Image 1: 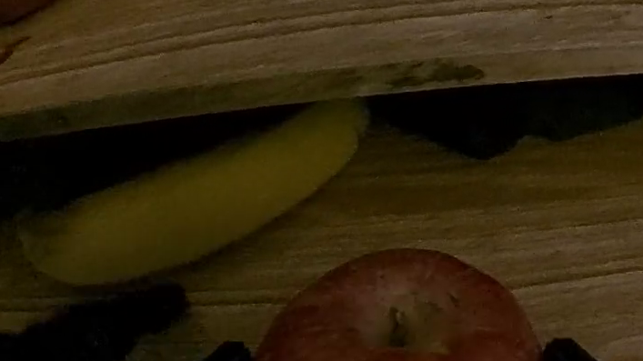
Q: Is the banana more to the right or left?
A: left
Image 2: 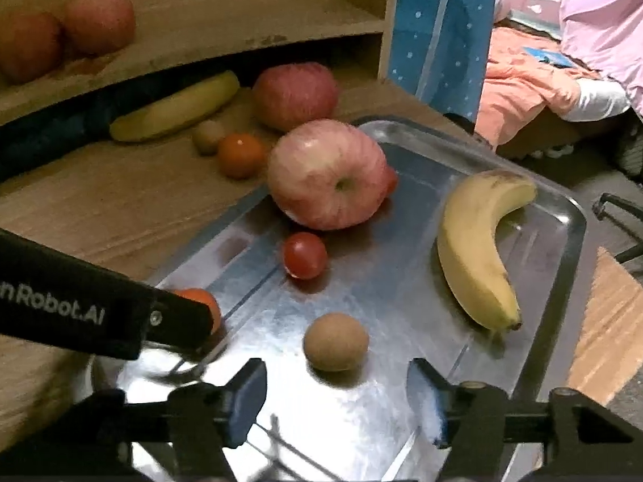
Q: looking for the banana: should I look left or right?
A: right
